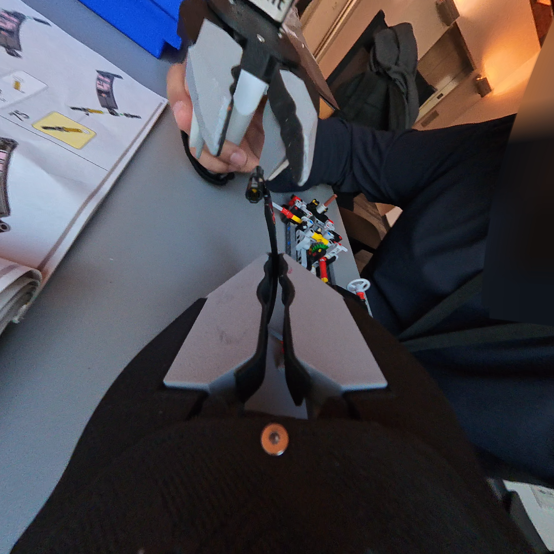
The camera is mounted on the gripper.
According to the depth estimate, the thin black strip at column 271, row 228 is 12 cm from the camera.
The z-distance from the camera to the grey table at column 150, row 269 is 16 cm.
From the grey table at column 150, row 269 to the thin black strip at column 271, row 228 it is 10 cm.
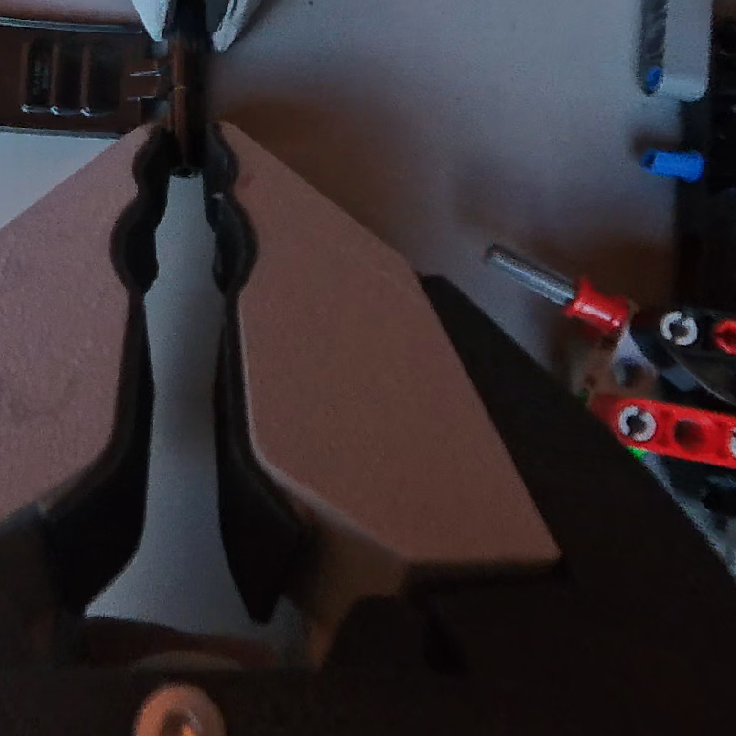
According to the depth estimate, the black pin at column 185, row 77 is 14 cm from the camera.
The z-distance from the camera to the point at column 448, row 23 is 15 cm.
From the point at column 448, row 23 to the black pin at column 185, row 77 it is 6 cm.
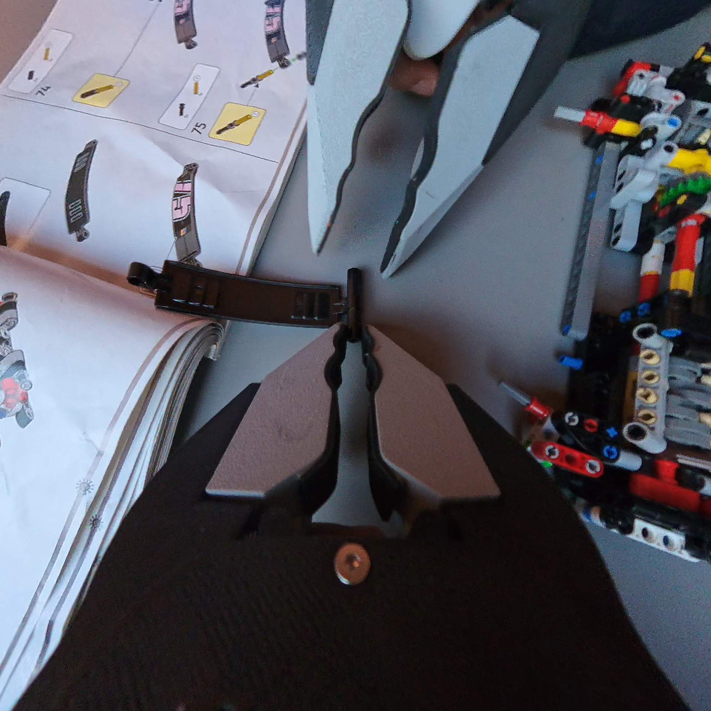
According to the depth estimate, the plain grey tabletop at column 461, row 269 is 16 cm from the camera.
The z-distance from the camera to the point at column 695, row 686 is 12 cm.
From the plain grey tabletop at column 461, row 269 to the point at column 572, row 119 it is 11 cm.
